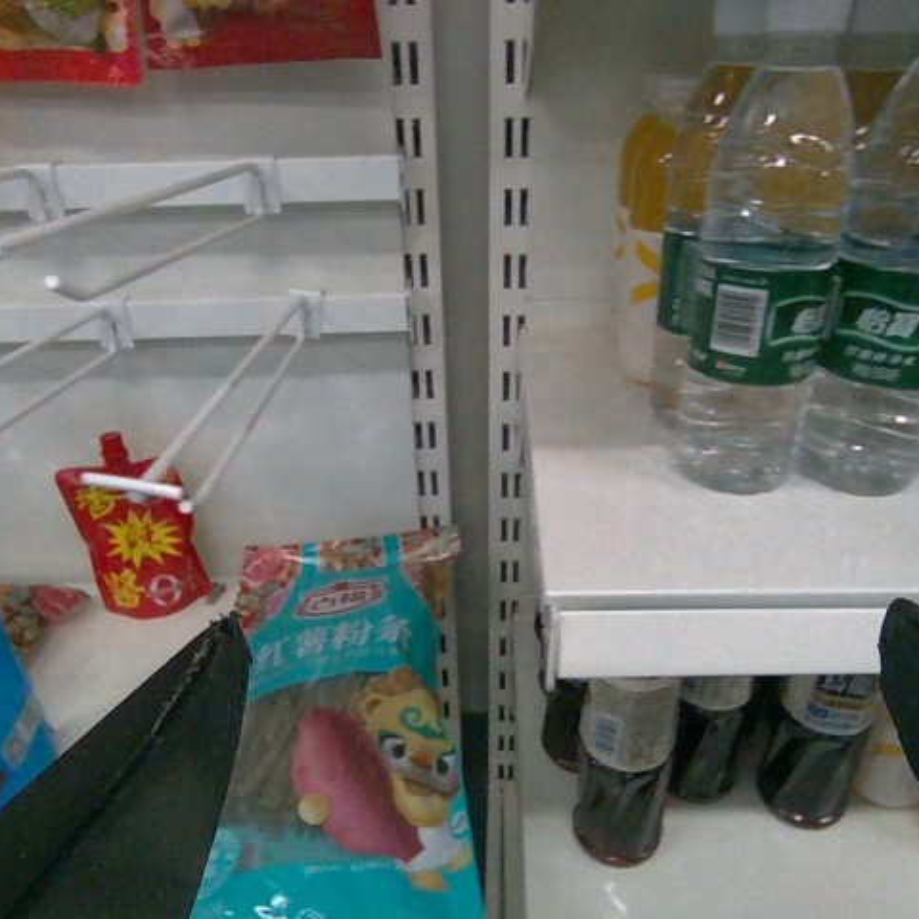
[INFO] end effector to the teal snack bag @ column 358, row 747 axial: 26.3 cm
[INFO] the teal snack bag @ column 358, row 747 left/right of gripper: Left
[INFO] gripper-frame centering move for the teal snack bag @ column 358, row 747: Left by 9.0 cm, then down by 32.9 cm
